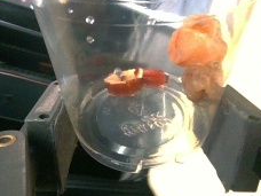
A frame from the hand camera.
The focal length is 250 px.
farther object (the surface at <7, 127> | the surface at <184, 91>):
The surface at <7, 127>.
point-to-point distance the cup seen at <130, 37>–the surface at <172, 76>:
1.7 cm.
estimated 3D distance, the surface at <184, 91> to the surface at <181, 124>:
1.3 cm.
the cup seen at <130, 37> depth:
6.2 cm.
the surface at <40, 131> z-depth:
7.5 cm.
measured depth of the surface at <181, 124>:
8.1 cm.
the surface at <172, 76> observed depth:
7.0 cm.
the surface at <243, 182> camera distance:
8.4 cm.
